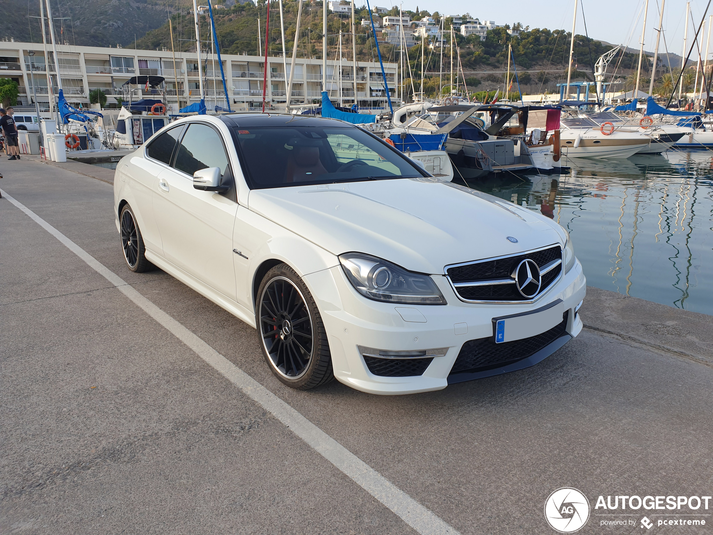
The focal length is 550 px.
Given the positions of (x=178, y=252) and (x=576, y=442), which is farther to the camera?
(x=178, y=252)

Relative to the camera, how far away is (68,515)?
233cm

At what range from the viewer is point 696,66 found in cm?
5712

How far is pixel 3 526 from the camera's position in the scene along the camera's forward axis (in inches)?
89.0

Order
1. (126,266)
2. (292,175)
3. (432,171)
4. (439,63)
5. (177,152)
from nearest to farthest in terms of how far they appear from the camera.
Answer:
(292,175)
(177,152)
(126,266)
(432,171)
(439,63)

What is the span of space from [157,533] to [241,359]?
5.37 ft

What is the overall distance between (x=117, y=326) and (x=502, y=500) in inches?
128

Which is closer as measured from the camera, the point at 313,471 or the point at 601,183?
the point at 313,471

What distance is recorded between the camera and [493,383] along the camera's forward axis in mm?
3484

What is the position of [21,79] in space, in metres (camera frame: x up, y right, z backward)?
(23.04, -41.08, -67.81)

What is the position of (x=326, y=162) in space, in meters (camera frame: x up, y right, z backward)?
(0.81, -0.23, -4.30)

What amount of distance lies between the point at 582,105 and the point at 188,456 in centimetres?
3412

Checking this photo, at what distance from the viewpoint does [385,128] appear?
1902 centimetres

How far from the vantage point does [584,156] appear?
25406 millimetres

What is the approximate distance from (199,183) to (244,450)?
6.13 feet

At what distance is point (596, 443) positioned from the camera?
112 inches

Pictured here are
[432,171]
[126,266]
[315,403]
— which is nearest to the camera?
[315,403]

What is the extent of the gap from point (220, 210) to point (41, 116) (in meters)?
55.3

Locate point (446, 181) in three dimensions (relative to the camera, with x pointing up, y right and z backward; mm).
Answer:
(718, 757, -4637)

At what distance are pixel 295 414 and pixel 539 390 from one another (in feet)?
4.93

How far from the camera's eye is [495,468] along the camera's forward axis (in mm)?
2652

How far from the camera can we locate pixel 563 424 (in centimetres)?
304

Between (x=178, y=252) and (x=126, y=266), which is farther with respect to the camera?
(x=126, y=266)
